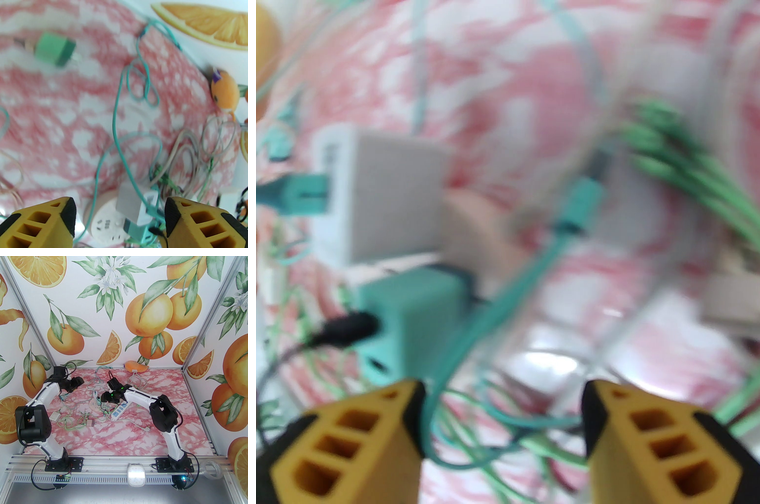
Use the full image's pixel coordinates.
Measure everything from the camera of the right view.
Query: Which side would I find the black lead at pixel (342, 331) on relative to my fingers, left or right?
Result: Looks like left.
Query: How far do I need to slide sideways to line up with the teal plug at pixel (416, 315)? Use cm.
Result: Roughly 3 centimetres to the left.
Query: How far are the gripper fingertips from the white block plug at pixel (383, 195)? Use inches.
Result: About 3 inches from the white block plug at pixel (383, 195).
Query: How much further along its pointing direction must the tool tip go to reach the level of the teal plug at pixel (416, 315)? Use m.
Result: Estimated 0.02 metres.
